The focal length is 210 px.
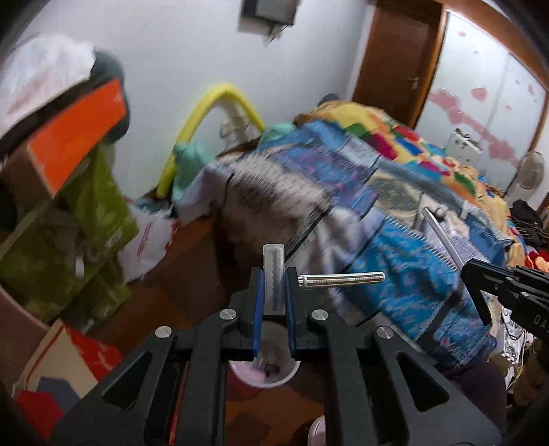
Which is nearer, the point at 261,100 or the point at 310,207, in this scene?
the point at 310,207

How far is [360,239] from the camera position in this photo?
1.305 ft

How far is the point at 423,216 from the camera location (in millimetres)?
471

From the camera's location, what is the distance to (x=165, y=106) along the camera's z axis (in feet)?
2.475

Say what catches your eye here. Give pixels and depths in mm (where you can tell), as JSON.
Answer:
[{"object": "orange box", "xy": [75, 134]}, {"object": "silver safety razor", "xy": [341, 280], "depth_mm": 130}, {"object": "patterned blue blanket", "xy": [377, 213], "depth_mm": 457}, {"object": "white plastic bag", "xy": [148, 243], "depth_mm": 697}, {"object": "pen", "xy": [442, 236]}, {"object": "pink cup", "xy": [261, 374], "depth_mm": 533}]

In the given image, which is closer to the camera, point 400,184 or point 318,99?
point 400,184

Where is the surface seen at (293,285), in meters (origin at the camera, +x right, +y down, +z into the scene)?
(0.009, 0.031, 0.098)

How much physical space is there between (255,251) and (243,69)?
107.0 centimetres

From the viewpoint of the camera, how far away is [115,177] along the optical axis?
72.2cm

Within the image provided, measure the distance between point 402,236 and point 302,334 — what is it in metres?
0.437

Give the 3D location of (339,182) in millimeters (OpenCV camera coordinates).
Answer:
(147, -88, 459)

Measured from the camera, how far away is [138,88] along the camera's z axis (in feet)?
1.931

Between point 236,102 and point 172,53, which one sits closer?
point 172,53

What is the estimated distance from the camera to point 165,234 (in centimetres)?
78.2

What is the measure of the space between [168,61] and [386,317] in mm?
1136

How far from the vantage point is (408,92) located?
6.464 ft

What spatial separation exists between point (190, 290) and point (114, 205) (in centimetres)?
45.8

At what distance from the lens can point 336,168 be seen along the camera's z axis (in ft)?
1.678
